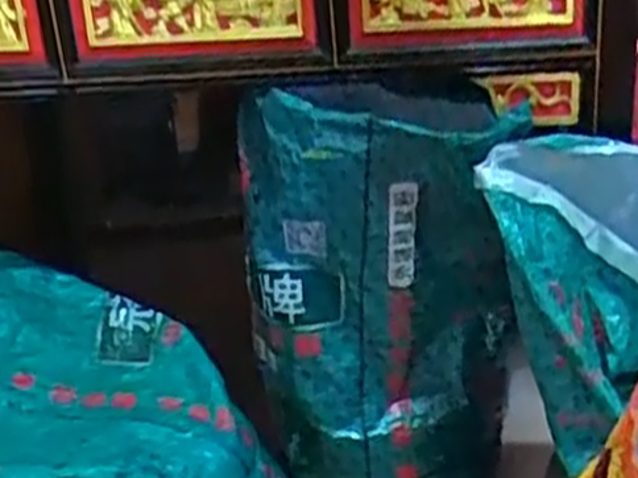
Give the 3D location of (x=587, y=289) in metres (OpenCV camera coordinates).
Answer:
(0.293, 0.054, 1.030)

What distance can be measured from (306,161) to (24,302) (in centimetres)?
46.5

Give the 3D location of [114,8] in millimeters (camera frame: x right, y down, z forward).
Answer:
(-196, -221, 949)

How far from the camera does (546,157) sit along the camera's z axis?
978 millimetres

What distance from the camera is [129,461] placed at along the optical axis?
1.035 meters

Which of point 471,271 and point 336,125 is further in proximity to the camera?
point 471,271

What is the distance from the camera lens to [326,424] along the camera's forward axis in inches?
45.07

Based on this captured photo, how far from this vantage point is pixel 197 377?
1.155 m

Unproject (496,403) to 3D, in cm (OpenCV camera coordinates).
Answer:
(22.9, 21.3, 122.2)

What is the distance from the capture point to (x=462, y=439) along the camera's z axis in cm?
120.4

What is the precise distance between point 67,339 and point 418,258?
449mm

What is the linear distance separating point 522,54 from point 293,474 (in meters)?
0.593

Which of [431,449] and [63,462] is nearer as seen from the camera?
[63,462]

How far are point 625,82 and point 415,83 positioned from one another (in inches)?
9.09

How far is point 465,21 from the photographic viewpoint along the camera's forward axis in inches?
38.86

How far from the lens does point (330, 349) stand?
1108mm

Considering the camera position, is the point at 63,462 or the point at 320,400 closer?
the point at 63,462

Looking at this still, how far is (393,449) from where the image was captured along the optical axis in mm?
1170

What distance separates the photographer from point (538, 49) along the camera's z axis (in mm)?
1000

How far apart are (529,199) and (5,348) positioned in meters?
0.676

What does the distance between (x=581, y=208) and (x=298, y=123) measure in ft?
1.023
